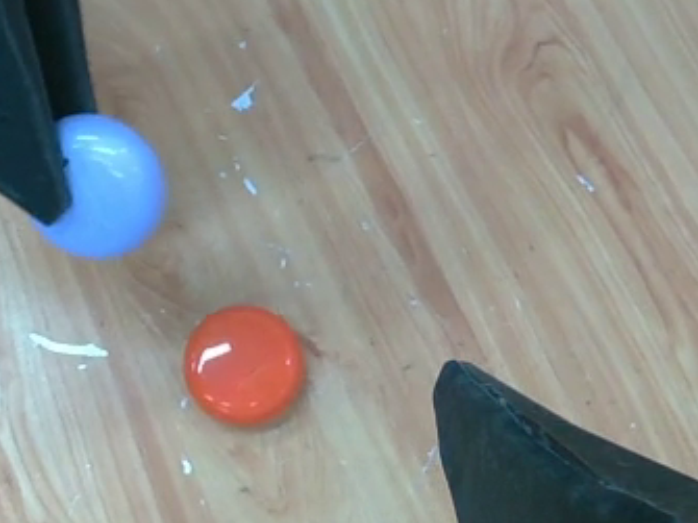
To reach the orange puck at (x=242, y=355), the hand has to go right.
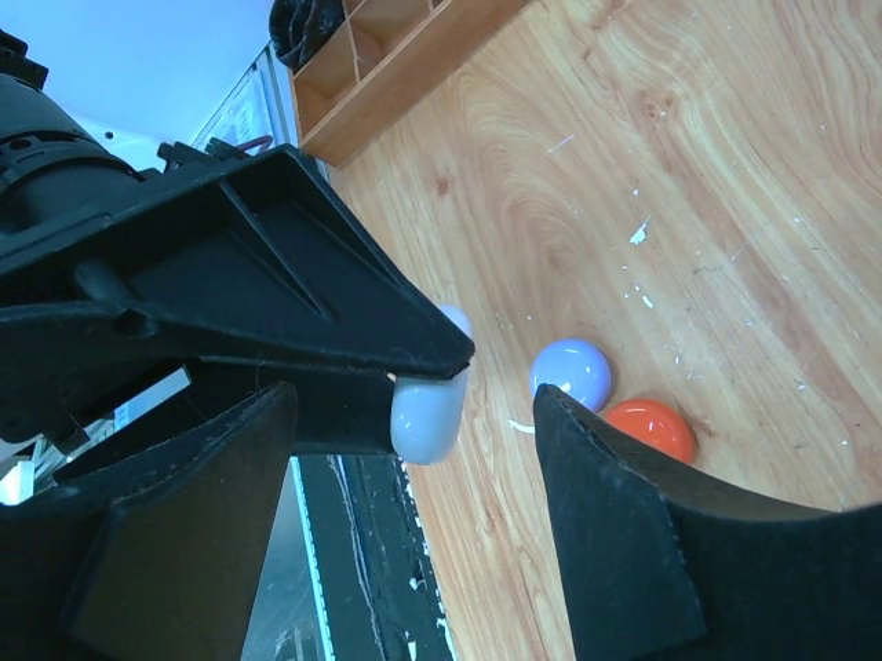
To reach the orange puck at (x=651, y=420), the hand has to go right.
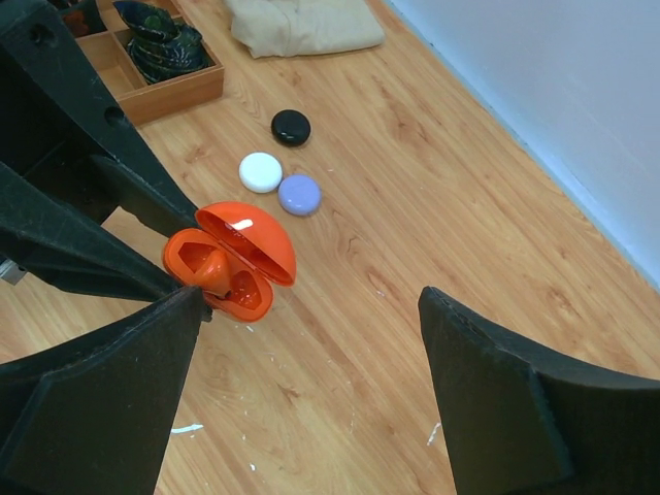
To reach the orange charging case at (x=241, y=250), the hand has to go left.
